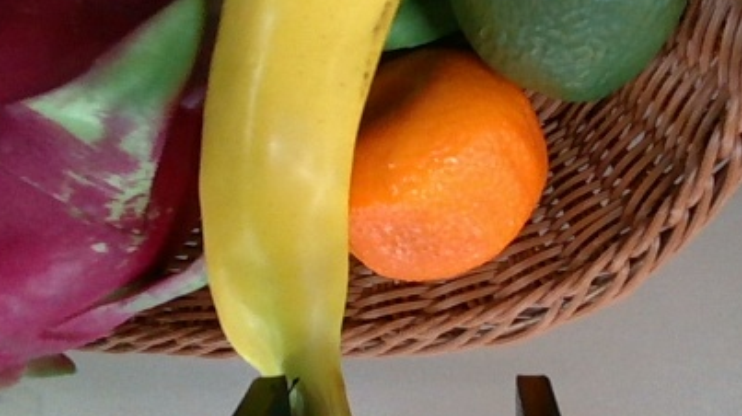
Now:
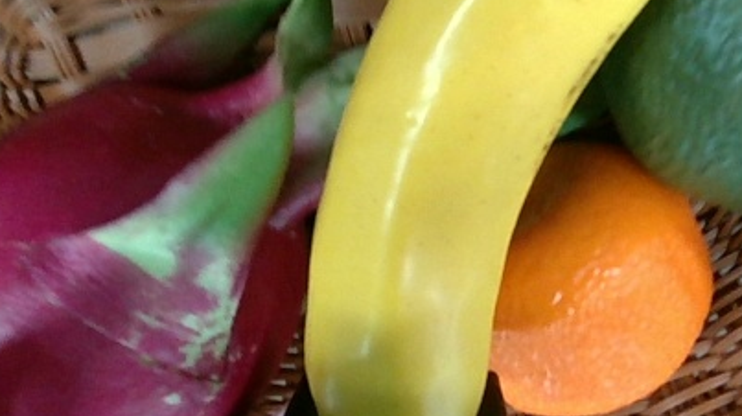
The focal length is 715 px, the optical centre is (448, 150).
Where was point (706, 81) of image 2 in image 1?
out of view
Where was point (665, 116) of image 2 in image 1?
[487, 10]
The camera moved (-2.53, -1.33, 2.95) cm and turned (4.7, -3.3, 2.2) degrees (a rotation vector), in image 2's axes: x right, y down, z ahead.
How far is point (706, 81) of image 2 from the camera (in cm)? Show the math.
Match in image 1: out of view, so can't triangulate
Depth by eye ≈ 13.5 cm
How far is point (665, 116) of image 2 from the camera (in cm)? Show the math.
Match in image 1: (487, 10)
Lens distortion: small
With the camera's turn undone = (487, 10) rotated by (-4.7, 3.3, -2.2) degrees = (523, 67)
Disparity in x = 523 − 665 = -142 px
Pixels from centre = 523 − 448 = 75 px
Depth = (focal length × move right − pixels from centre × move ahead) ÷ disparity = (715 × (-2.53) − 75 × 2.95) ÷ (-142) = (-1808.95 − 221.25) ÷ (-142) = -2030.2 ÷ (-142) = 14.3 cm
